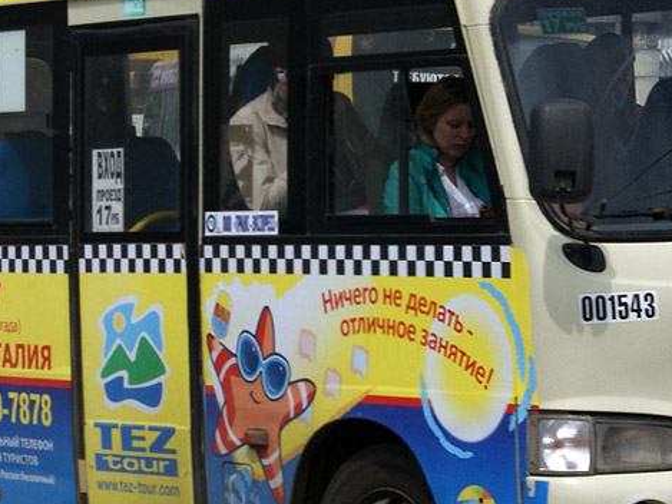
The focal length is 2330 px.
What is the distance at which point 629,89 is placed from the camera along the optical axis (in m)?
7.72

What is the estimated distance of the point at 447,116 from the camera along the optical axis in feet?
25.7

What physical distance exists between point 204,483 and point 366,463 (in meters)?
0.97

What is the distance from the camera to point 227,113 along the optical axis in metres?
8.82

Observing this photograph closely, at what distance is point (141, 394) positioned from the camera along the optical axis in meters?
9.18

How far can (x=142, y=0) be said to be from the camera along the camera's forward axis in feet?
30.3

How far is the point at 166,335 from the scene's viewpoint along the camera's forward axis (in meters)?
9.03

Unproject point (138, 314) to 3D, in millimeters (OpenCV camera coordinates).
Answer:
(-776, 244, 9182)

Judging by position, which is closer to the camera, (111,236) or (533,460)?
(533,460)

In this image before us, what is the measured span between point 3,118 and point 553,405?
11.6ft

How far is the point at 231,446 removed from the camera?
8.73m

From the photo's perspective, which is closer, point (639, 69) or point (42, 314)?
point (639, 69)

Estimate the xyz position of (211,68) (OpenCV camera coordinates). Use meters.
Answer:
(-0.48, -0.70, 8.89)

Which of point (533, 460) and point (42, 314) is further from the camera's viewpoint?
point (42, 314)

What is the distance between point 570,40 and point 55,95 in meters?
2.77

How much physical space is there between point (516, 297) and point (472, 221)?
363 millimetres

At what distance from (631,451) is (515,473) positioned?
375 mm

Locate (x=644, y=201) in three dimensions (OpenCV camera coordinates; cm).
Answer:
(100, -17, 758)

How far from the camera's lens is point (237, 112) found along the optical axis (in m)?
8.76

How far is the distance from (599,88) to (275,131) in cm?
140

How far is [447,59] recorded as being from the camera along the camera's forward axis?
780 centimetres
